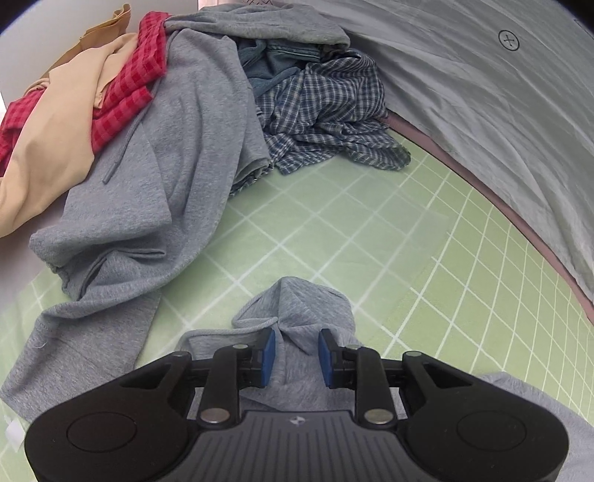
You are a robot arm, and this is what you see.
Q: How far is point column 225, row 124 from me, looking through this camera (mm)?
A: ~197 mm
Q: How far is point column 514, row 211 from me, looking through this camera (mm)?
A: ~302 mm
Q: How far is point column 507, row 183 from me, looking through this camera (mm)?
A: ~295 mm
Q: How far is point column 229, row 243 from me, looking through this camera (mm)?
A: ~217 mm
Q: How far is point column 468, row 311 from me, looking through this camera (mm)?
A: ~220 mm
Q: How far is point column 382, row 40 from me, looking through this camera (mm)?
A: ~278 mm
